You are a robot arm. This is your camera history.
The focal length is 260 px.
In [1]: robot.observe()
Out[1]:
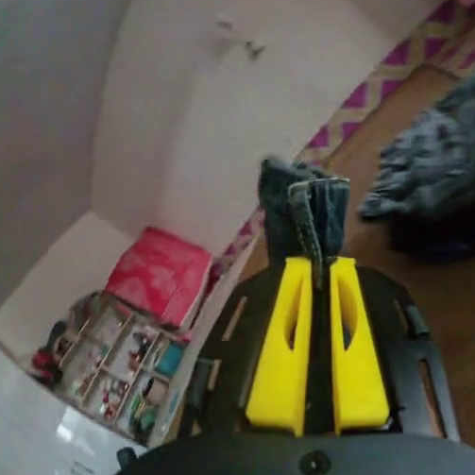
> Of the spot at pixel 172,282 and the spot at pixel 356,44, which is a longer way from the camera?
The spot at pixel 172,282.
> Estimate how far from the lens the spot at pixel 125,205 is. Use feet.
Approximately 12.3 ft.
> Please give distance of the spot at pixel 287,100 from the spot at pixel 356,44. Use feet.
Approximately 2.3 ft.
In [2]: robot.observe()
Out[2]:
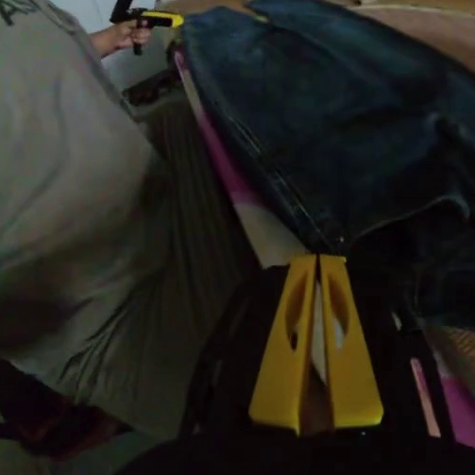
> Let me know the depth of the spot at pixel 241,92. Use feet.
Approximately 1.4 ft.
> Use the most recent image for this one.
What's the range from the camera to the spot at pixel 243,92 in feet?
Approximately 1.4 ft.
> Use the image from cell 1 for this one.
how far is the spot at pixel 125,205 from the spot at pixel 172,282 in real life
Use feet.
Approximately 4.2 ft.
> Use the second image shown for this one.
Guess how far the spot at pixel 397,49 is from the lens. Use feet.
Approximately 1.4 ft.
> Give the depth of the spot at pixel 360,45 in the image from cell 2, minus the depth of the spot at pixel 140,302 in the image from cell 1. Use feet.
-9.2 ft.
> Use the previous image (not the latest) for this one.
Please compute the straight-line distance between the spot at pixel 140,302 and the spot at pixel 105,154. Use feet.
Approximately 6.2 ft.
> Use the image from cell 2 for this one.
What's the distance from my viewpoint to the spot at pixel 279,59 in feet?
Approximately 1.5 ft.
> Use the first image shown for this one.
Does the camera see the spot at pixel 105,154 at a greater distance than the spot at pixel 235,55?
Yes.
